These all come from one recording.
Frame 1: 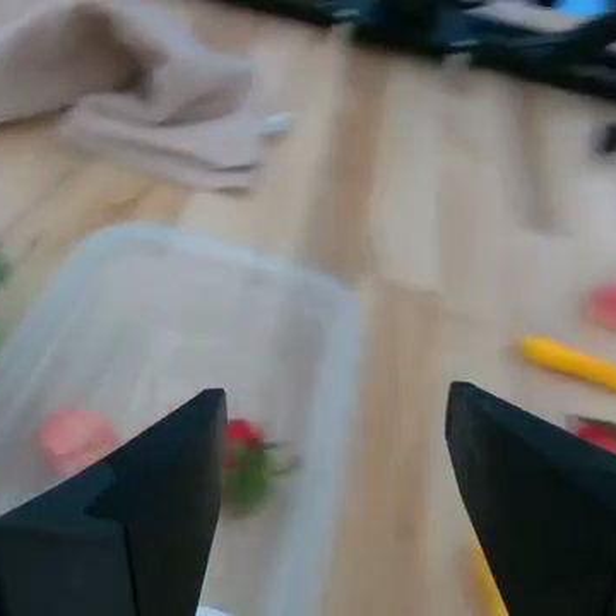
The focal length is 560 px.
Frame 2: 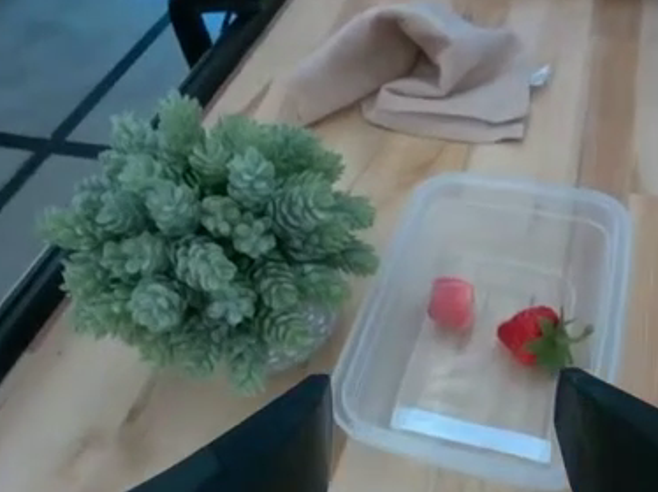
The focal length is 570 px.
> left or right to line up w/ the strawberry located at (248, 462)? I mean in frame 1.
left
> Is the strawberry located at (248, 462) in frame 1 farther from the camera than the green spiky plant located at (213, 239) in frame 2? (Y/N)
N
